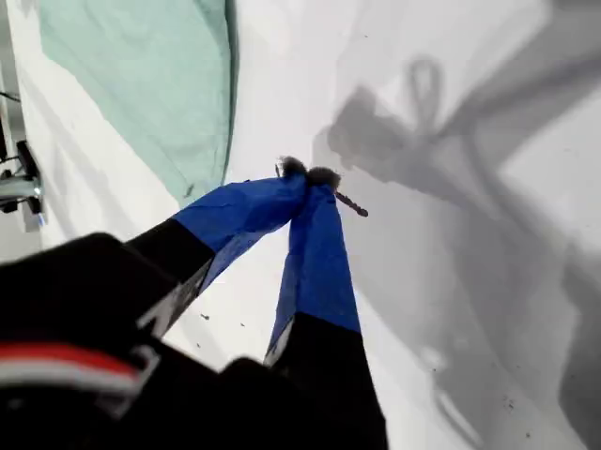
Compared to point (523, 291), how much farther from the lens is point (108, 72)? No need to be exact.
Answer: Something like 7 inches.
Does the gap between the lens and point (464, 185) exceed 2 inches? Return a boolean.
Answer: True
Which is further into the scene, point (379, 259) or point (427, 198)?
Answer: Probably point (379, 259).
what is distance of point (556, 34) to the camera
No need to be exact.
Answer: About 4 inches.
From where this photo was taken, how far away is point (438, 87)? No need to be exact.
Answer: The camera is 5 inches from point (438, 87).
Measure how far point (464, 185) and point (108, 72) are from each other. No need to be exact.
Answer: Straight line: 10 inches.
